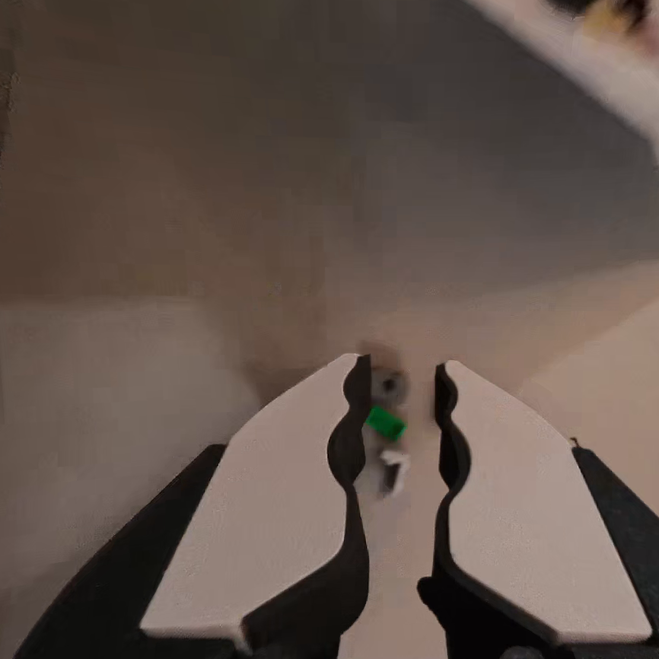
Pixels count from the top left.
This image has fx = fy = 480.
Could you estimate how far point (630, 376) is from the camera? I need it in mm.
Roughly 189 mm.
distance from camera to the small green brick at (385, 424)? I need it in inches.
Its depth is about 7.2 in.
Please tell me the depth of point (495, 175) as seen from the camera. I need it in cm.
About 19.6 cm from the camera.
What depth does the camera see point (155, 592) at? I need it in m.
0.066 m, roughly.
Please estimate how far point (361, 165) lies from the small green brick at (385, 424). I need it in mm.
I'd say 100 mm.
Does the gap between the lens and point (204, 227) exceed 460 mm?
no
